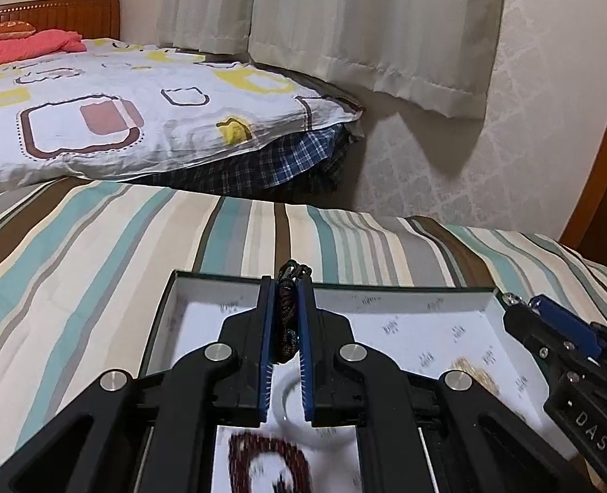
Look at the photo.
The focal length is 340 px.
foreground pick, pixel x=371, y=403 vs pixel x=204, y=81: pixel x=371, y=403
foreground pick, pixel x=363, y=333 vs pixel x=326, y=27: pixel x=363, y=333
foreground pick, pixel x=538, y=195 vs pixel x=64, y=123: pixel x=64, y=123
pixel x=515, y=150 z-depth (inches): 29.1
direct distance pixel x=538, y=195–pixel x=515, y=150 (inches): 5.5
